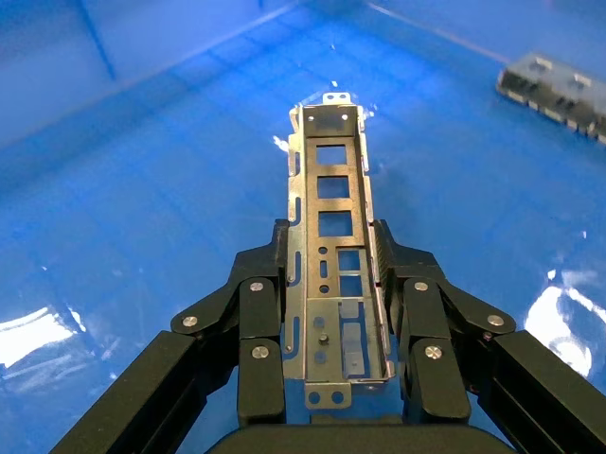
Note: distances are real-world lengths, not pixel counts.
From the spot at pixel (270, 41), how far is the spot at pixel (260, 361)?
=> 24.7 cm
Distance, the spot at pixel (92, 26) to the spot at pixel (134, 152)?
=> 7.6 cm
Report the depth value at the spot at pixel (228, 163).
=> 22.0 cm
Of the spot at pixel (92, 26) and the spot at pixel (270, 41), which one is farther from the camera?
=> the spot at pixel (270, 41)
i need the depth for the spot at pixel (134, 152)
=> 22.5 cm
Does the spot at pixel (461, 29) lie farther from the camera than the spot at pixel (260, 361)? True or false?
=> true
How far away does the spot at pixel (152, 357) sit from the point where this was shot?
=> 9.5 cm
